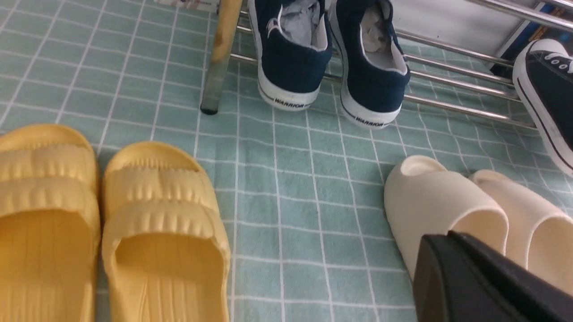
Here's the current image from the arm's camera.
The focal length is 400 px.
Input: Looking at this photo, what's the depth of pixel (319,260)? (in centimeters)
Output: ~41.8 cm
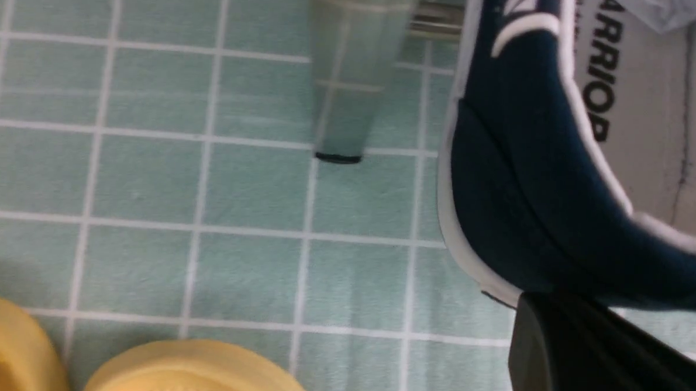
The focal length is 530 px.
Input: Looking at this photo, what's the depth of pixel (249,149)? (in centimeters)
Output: ~23.6 cm
